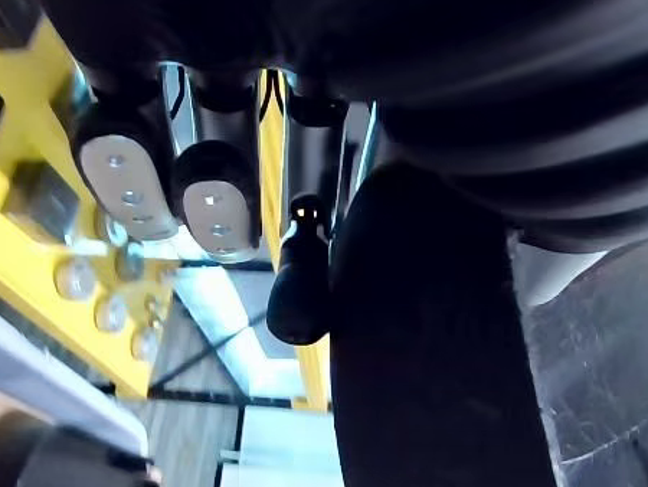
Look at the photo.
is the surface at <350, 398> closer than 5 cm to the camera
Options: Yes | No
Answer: No
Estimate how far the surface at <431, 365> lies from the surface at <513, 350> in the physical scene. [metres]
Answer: 0.014 m
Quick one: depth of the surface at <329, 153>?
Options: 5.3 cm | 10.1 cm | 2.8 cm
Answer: 10.1 cm
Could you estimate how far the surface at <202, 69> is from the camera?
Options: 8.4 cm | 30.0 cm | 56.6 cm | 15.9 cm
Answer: 8.4 cm
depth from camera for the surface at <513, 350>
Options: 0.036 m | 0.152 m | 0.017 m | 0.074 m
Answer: 0.074 m
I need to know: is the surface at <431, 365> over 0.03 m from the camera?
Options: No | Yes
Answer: Yes
